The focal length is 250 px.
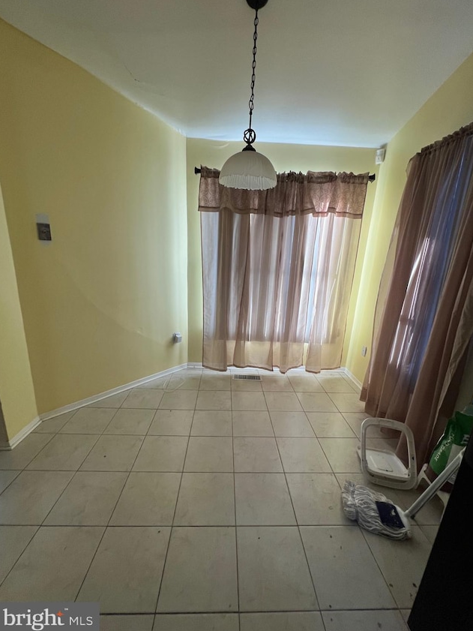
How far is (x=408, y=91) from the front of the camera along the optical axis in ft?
5.73

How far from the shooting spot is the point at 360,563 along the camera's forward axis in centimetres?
115

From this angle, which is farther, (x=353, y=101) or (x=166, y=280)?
(x=166, y=280)

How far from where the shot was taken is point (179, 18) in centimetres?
130

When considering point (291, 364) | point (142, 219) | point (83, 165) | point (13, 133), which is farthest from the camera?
point (291, 364)

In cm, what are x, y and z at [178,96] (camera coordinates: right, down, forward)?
(-45, -167, 188)

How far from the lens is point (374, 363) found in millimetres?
2107

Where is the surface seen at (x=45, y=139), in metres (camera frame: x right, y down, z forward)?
(-1.25, -1.16, 1.61)

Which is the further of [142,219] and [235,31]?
[142,219]

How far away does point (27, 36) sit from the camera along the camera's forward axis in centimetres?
146

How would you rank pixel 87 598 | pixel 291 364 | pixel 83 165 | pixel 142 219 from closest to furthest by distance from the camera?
1. pixel 87 598
2. pixel 83 165
3. pixel 142 219
4. pixel 291 364

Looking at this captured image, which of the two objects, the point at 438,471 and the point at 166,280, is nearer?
the point at 438,471

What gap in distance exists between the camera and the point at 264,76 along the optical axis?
1.64 m

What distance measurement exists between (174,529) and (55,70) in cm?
281

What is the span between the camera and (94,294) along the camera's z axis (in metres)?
2.03

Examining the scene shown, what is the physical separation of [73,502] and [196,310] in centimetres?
187

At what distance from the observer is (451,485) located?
143cm

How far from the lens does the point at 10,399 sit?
1666 millimetres

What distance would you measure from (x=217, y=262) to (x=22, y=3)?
1.88 meters

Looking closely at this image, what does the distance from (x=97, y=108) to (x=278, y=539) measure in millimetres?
2964

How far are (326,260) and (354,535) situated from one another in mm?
2160

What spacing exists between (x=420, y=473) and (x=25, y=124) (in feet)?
10.6

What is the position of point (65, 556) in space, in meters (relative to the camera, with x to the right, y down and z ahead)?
(-0.78, 1.10, 1.11)
